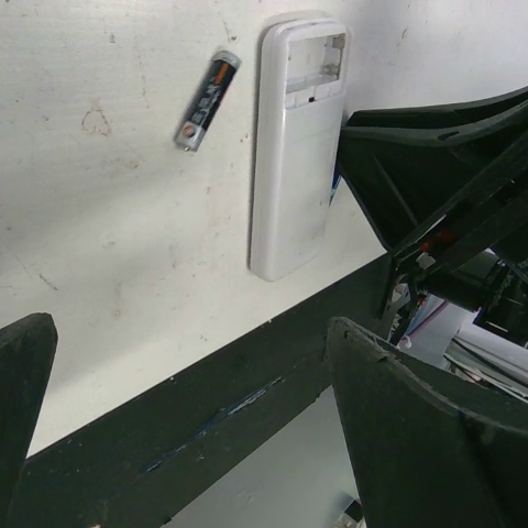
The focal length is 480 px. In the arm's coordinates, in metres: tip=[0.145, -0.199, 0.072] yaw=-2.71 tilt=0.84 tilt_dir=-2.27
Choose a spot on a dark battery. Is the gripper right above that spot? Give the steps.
Dark battery: at (227, 61)
Where the gripper would land: (78, 250)
Error right in the image ≈ 0.079 m
Error up in the image ≈ 0.062 m
Image right, in the arm's axes = (cos(yaw), sin(yaw)) = (cos(-2.71), sin(-2.71)) = (-0.908, -0.418)
Image up, in the arm's axes = (-sin(yaw), cos(yaw)) = (0.418, -0.908)
Move = error right * image right + error up * image up = 0.079 * (-0.908, -0.418) + 0.062 * (0.418, -0.908) = (-0.046, -0.089) m
Goal = tip + move = (0.145, -0.199) + (-0.046, -0.089) = (0.099, -0.288) m
Length of the move = sqrt((-0.046)^2 + (-0.089)^2) = 0.100 m
Lined up (within 0.02 m)? 0.100 >= 0.02, so no
